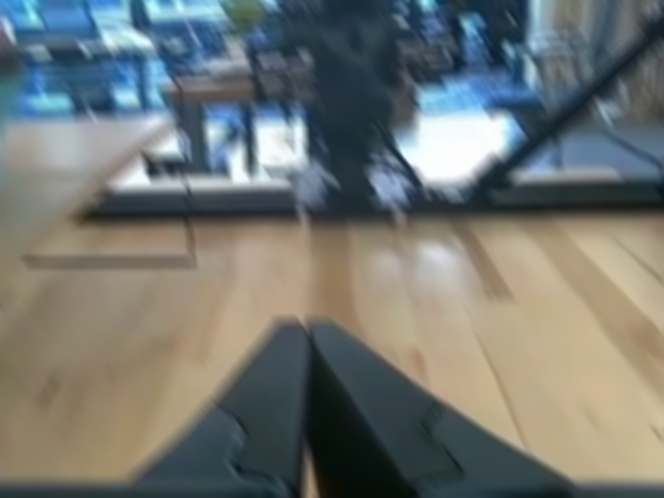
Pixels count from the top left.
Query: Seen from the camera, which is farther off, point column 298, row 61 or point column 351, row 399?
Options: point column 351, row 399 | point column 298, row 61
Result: point column 298, row 61
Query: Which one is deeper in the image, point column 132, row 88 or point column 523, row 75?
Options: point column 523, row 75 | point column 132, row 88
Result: point column 132, row 88
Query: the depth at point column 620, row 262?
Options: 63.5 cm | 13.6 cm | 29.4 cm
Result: 63.5 cm
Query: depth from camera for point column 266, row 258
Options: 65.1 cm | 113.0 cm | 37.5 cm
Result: 65.1 cm
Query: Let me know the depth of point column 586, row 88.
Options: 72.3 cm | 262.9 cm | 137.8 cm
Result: 72.3 cm
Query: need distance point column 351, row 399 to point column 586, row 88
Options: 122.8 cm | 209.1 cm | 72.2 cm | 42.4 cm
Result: 72.2 cm
